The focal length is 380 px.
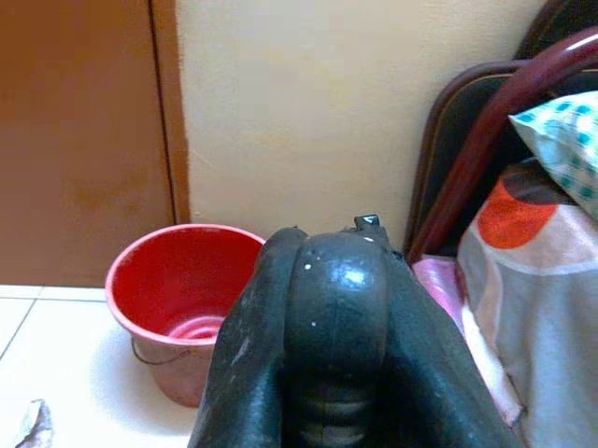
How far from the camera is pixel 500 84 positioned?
21.29 inches

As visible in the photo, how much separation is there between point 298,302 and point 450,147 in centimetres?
60.8

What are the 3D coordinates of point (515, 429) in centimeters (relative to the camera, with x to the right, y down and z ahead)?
(26.1, 25.5, 45.5)

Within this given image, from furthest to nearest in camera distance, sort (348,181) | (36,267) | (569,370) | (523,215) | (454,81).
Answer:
(36,267) > (348,181) > (454,81) > (523,215) > (569,370)

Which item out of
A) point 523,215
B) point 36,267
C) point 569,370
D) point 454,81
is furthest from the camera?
point 36,267

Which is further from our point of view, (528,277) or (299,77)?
(299,77)

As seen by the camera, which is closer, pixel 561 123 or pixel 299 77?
pixel 561 123

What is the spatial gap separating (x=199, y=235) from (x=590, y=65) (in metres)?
0.652

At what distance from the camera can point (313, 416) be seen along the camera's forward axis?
0.193 ft

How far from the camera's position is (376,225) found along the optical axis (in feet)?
0.286

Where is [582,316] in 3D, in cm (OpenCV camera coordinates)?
(30.1, 10.4, 39.9)

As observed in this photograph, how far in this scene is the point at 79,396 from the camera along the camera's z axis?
2.365 ft

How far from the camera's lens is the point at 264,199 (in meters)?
0.740

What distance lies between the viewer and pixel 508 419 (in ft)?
1.512

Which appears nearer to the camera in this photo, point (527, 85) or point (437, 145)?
point (527, 85)

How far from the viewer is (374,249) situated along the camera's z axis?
65 mm

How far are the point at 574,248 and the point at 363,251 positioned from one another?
46.3 cm

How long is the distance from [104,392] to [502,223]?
0.771 m

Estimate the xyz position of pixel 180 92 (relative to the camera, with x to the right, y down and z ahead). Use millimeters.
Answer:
(-192, -205, 607)

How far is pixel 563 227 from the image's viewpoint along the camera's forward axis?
0.435m

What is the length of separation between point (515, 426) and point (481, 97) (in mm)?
443

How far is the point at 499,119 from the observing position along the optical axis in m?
0.510

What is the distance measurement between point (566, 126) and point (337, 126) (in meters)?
0.322
